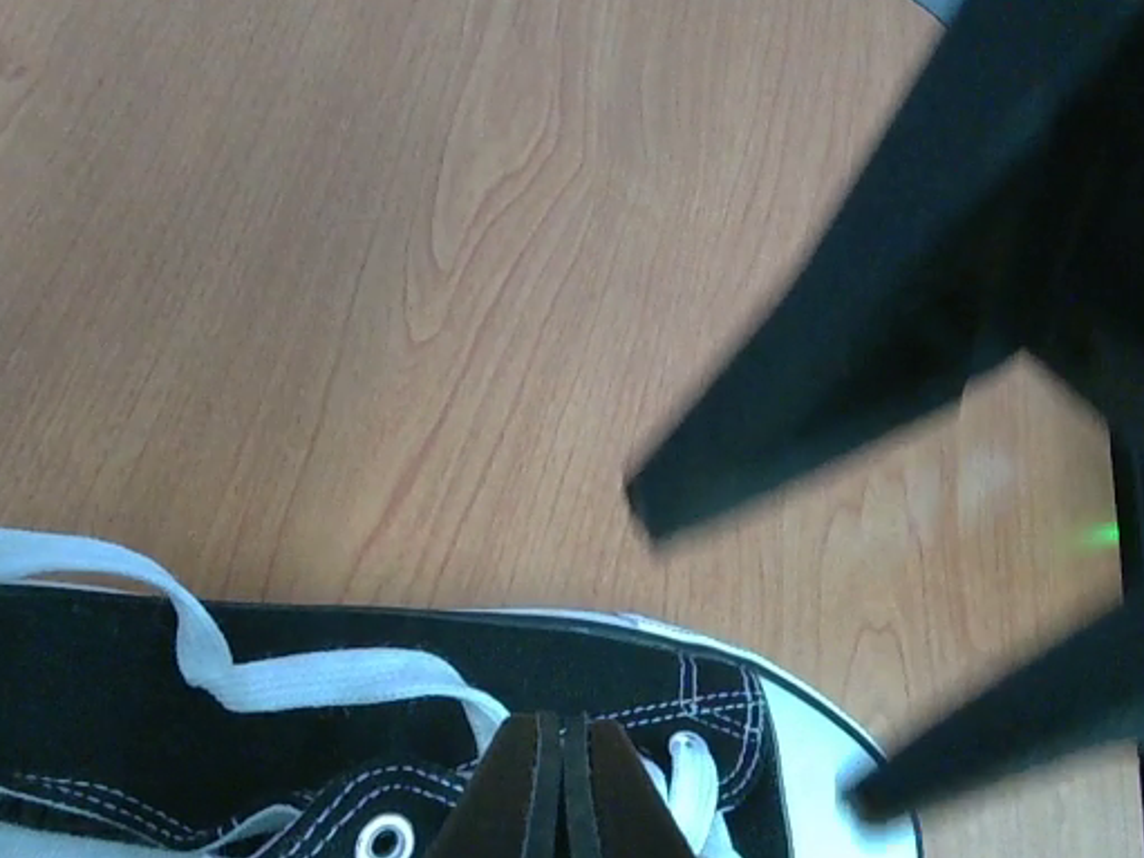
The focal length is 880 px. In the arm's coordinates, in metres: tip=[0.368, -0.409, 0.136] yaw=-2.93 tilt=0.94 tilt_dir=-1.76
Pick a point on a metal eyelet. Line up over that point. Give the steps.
Metal eyelet: pixel (388, 841)
Spot straight below the gripper: (392, 789)
Gap right in the picture ≈ 0.000 m
Gap up in the picture ≈ -0.008 m
Picture right, in the arm's axes = (cos(yaw), sin(yaw)) = (cos(-2.93), sin(-2.93)) = (-0.978, -0.210)
Picture up, in the arm's axes = (-sin(yaw), cos(yaw)) = (0.210, -0.978)
Move = gap right × picture right + gap up × picture up = 0.000 × (-0.978, -0.210) + (-0.008) × (0.210, -0.978) = (-0.002, 0.008) m
Target = tip + move = (0.368, -0.409) + (-0.002, 0.008) = (0.366, -0.401) m
Distance to move = √((-0.002)² + 0.008²) = 0.008 m
Already lined up (within 0.02 m)? 0.008 < 0.02, so yes
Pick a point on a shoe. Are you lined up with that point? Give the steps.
Shoe: pixel (169, 769)
Spot straight below the gripper: (392, 789)
Gap right in the picture ≈ -0.032 m
Gap up in the picture ≈ 0.003 m
Picture right, in the arm's axes = (cos(yaw), sin(yaw)) = (cos(-2.93), sin(-2.93)) = (-0.978, -0.210)
Picture up, in the arm's axes = (-sin(yaw), cos(yaw)) = (0.210, -0.978)
Move = gap right × picture right + gap up × picture up = -0.032 × (-0.978, -0.210) + 0.003 × (0.210, -0.978) = (0.032, 0.004) m
Target = tip + move = (0.368, -0.409) + (0.032, 0.004) = (0.400, -0.405) m
Distance to move = √(0.032² + 0.004²) = 0.032 m
Lined up (within 0.02 m)? 0.032 ≥ 0.02, so no
